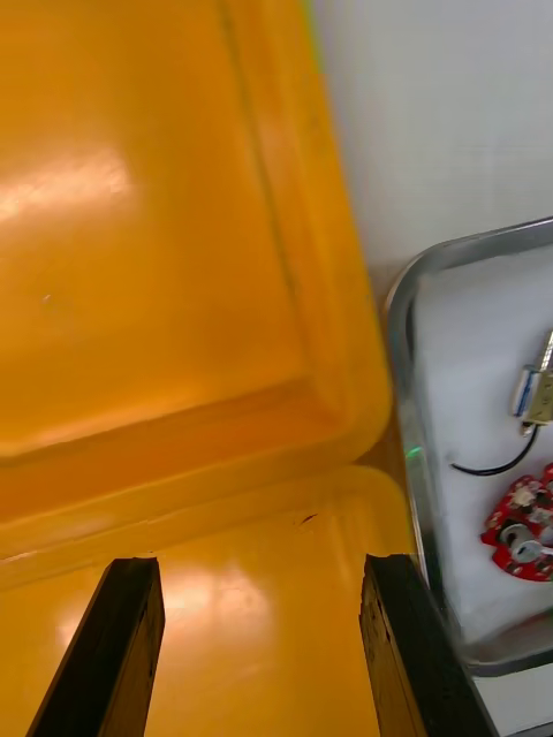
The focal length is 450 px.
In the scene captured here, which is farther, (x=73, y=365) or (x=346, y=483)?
(x=73, y=365)

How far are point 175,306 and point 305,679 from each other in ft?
0.819

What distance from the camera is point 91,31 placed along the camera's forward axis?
20.0 centimetres

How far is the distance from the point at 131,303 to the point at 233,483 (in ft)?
0.343

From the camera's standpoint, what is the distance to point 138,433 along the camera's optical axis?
0.778 ft

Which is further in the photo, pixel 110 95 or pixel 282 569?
pixel 282 569

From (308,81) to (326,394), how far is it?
0.122 meters

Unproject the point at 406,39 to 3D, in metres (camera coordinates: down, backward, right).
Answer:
(-0.153, -0.215, 0.068)

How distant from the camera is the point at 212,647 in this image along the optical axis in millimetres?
274

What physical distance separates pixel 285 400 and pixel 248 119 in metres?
0.138

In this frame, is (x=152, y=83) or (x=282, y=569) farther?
(x=282, y=569)

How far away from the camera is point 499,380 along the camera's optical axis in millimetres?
255

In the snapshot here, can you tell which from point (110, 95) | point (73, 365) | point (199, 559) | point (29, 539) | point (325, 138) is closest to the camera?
point (325, 138)

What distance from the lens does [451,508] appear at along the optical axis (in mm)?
269

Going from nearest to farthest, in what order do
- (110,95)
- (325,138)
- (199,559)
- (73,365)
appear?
(325,138), (110,95), (73,365), (199,559)

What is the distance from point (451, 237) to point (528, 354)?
0.081 m

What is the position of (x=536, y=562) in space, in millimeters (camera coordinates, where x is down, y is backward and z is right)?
(127, -278, 168)

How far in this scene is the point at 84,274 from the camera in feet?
0.728

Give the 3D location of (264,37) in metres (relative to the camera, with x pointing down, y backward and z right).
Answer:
(-0.110, -0.154, 0.000)

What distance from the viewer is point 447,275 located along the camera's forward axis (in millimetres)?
240

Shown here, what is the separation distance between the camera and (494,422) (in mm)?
260

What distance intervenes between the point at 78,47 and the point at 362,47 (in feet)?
0.430

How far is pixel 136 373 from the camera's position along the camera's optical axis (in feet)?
0.770
